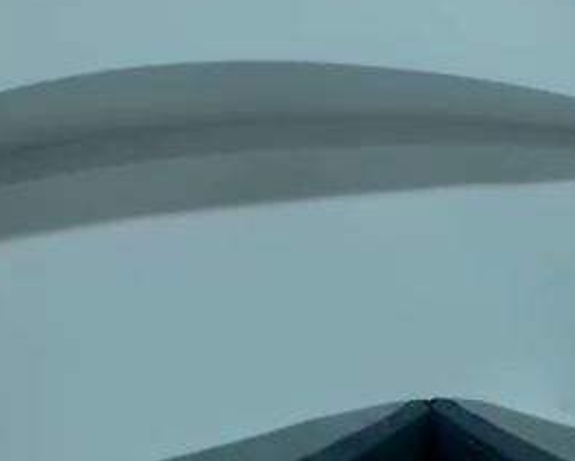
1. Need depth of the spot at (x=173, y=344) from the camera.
approximately 51.1 cm
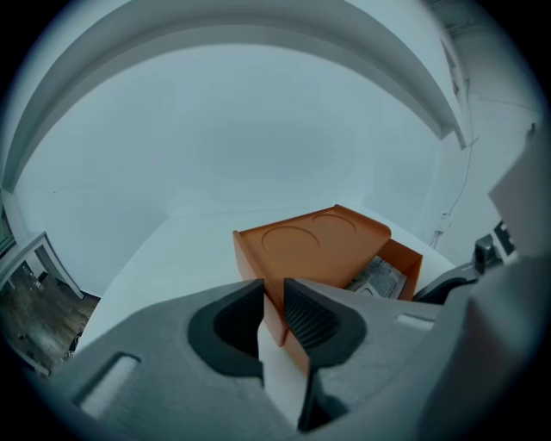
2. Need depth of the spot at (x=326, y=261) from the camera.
approximately 14.8 cm
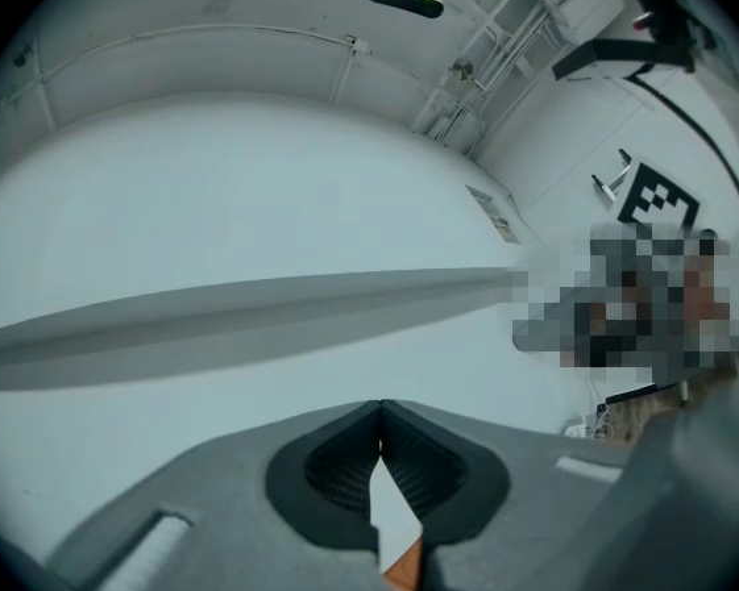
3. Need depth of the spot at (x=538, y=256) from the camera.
approximately 119.0 cm
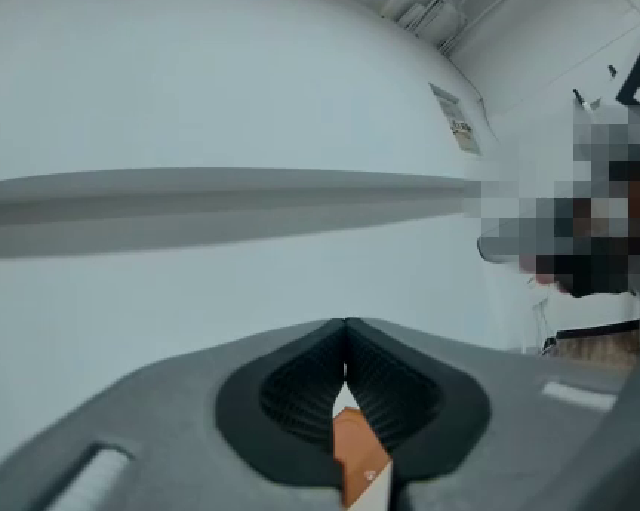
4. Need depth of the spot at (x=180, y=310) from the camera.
approximately 52.4 cm
